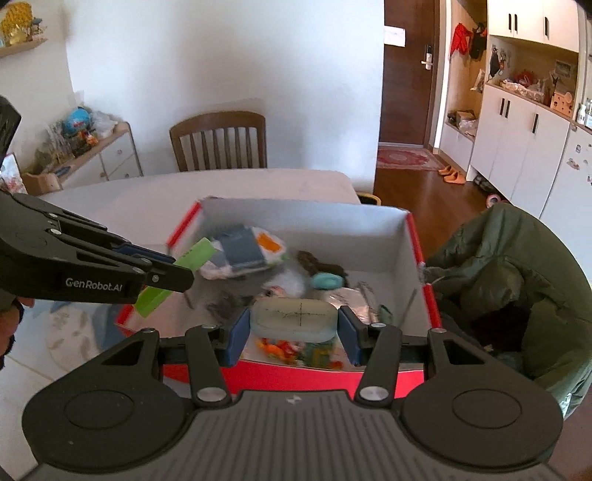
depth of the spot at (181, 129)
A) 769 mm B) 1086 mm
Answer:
B
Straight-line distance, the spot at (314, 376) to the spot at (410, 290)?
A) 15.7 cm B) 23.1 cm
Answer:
A
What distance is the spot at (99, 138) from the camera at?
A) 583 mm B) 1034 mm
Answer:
B
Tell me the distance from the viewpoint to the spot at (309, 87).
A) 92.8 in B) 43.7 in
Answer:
B
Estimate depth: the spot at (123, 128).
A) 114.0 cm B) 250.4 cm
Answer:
A
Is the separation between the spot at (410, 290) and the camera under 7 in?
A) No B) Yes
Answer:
A
